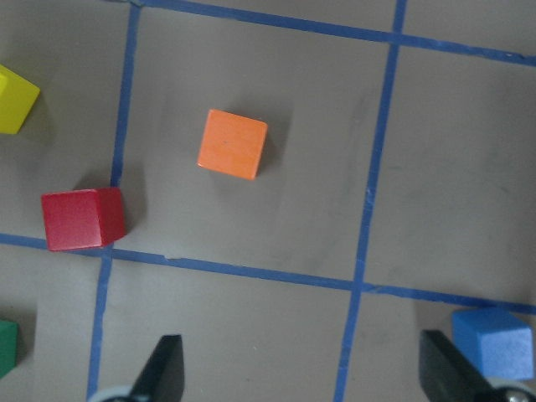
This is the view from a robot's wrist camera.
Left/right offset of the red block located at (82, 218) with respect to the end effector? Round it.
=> 17 centimetres to the left
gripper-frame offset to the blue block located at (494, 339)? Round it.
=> 18 centimetres to the right, 8 centimetres down and 17 centimetres forward
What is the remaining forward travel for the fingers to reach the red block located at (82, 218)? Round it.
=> 17 centimetres
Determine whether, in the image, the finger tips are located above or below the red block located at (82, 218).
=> below
